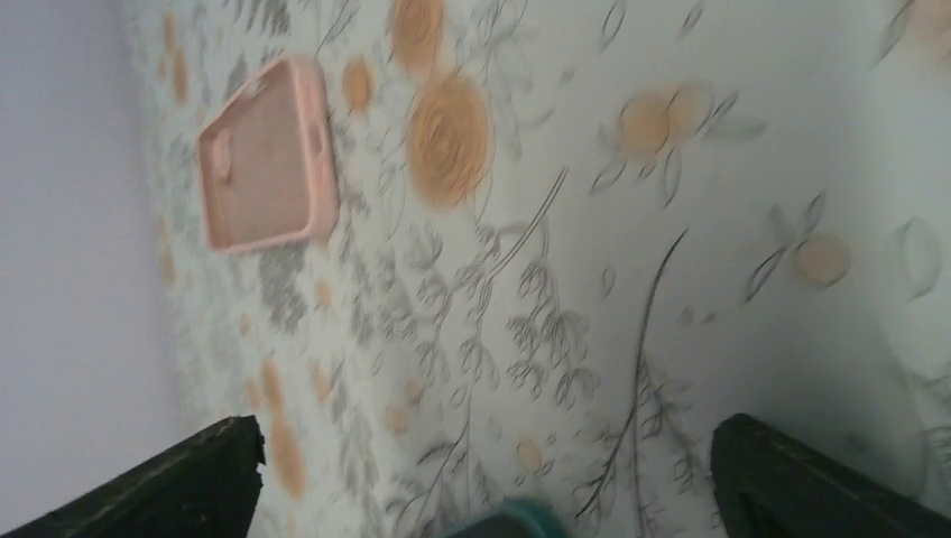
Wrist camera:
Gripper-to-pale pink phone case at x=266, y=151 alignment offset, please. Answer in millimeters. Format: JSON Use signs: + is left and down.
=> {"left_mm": 105, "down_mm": -24}
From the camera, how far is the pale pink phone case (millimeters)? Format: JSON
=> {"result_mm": 232}
